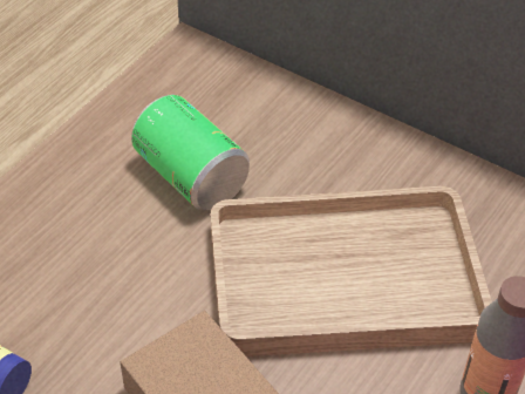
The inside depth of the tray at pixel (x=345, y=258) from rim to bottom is 0.8 inches.
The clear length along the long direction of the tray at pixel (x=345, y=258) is 9.0 inches.
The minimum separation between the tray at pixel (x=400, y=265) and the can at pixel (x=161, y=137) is 0.4 inches.
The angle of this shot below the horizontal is 48°.
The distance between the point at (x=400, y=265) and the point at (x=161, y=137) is 10.4 inches.
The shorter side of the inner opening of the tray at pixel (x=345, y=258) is 5.9 inches.
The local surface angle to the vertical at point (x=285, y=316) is 90°.
